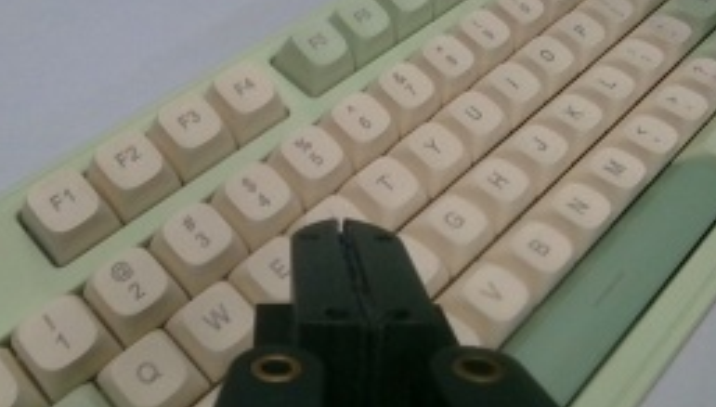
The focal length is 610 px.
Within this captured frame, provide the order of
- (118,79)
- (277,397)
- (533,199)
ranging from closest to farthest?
(277,397), (533,199), (118,79)

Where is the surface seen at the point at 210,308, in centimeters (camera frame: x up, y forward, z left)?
(-2.3, 13.1, 3.3)

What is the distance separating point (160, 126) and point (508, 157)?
0.312 ft

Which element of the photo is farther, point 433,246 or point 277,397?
point 433,246

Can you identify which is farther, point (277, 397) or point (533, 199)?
point (533, 199)

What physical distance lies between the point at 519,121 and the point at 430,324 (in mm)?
124

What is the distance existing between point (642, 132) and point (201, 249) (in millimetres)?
130

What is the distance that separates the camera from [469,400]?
0.064 m

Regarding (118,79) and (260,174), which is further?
(118,79)

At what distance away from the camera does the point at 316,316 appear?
7.4 centimetres

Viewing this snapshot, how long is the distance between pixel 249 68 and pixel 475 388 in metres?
0.125

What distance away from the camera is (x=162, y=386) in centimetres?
12.0

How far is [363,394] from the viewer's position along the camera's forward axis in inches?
2.90

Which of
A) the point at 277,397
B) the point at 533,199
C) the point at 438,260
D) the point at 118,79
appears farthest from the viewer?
the point at 118,79

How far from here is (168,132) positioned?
0.151 metres

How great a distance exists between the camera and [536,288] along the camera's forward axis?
15.0 centimetres

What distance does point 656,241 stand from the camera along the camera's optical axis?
6.48 inches

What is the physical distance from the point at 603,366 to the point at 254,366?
0.106 m

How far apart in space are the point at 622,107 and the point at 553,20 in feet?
0.132

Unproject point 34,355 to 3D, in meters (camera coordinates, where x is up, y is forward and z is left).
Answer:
(-0.031, 0.115, 0.066)

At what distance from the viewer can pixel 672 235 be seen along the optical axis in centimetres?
16.7

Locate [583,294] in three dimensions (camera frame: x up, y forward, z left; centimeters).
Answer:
(-2.2, 15.1, -5.3)

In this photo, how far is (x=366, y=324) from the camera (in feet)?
0.241
